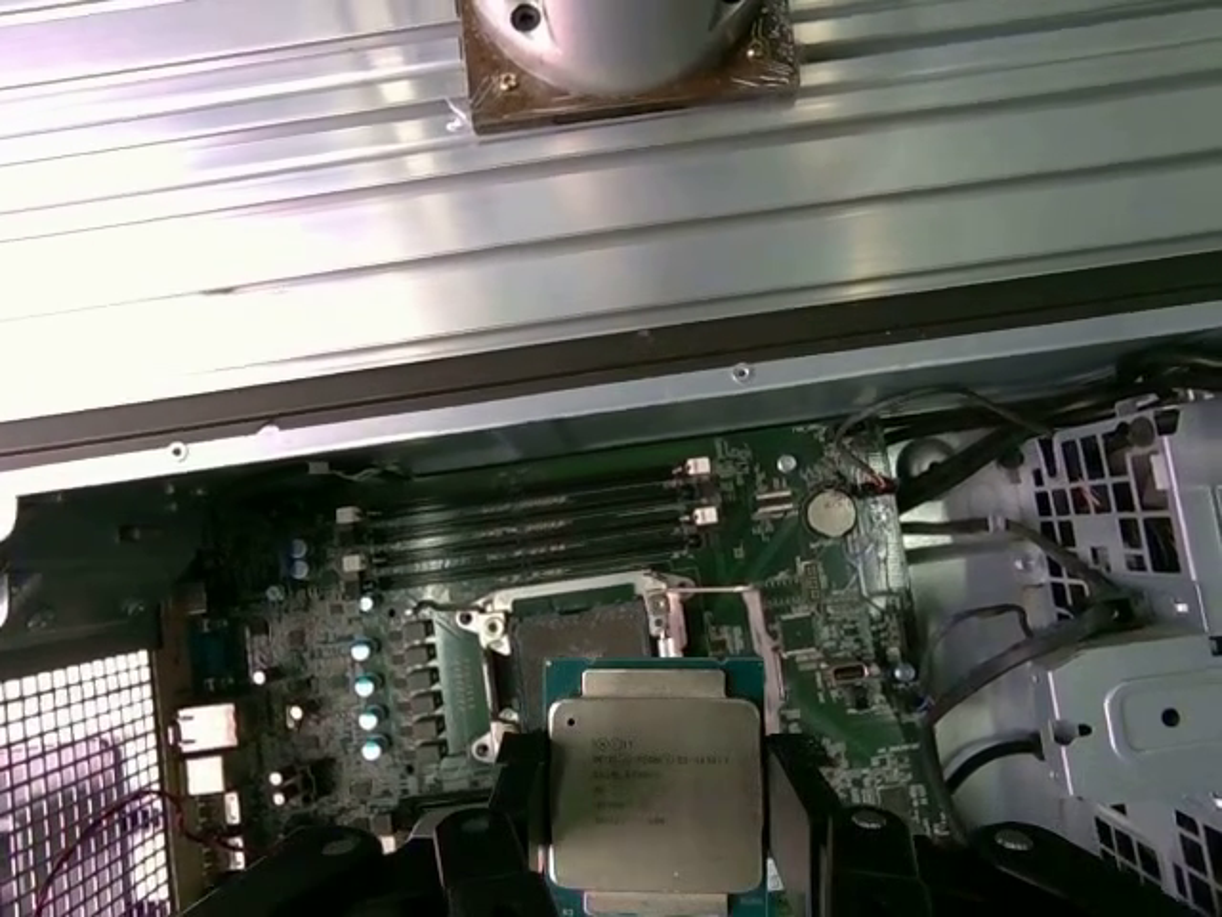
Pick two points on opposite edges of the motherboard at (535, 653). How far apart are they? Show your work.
True span ≈ 30.2 cm
Edges: (194, 680), (908, 625)
Apparent span = √((908 - 194)² + (680 - 625)²) = 716 px
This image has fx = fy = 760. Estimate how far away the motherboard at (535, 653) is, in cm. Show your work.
Distance = focal length × true span / apparent span = 760 × 30.2 / 716 = 32.1 cm
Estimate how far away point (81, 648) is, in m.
0.25
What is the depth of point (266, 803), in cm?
31.2
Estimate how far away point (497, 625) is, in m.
0.32
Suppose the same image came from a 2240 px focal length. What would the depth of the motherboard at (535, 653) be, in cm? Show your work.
Distance = focal length × true span / apparent span = 2240 × 30.2 / 716 = 94.5 cm
